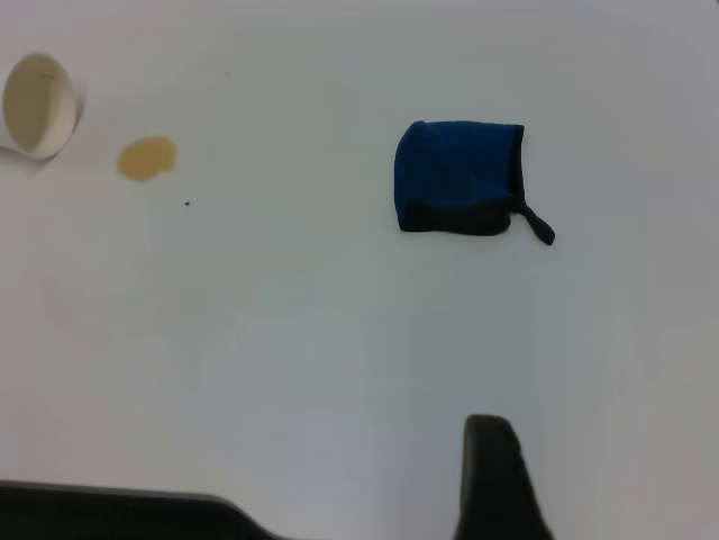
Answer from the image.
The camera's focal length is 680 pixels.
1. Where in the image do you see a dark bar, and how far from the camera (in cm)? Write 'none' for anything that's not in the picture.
(x=114, y=512), 46.2 centimeters
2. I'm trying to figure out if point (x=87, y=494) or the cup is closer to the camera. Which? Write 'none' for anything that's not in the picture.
point (x=87, y=494)
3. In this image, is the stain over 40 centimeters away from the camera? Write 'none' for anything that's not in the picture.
yep
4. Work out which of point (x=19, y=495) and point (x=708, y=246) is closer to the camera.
point (x=19, y=495)
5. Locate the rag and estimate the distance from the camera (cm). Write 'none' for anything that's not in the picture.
(x=460, y=176), 60.9 centimeters
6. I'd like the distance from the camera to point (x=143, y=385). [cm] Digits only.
51.1
